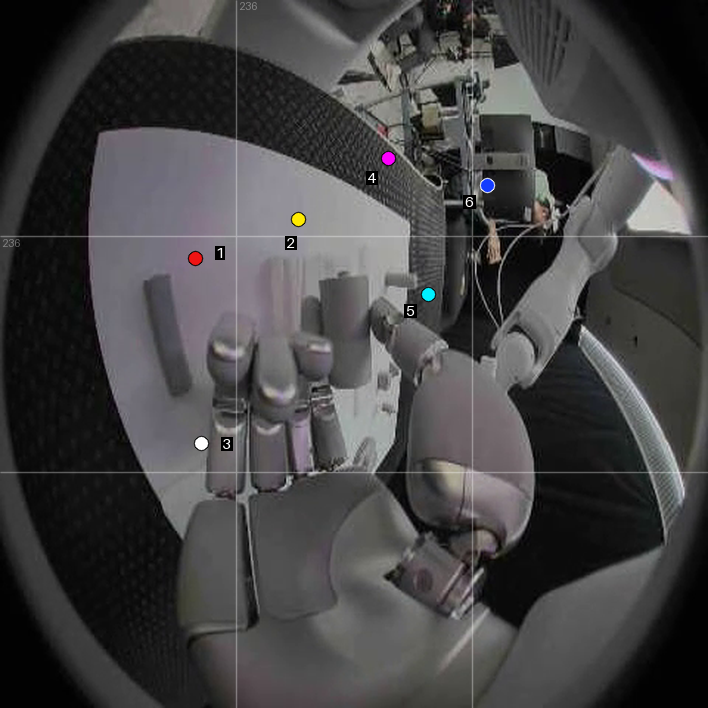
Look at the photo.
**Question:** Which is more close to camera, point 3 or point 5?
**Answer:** point 3

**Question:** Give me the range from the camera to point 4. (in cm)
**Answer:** ~24.0 centimetres

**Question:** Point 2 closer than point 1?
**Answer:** no

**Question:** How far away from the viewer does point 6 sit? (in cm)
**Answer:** ~78.2 centimetres

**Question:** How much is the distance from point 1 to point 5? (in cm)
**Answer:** ~47.9 centimetres

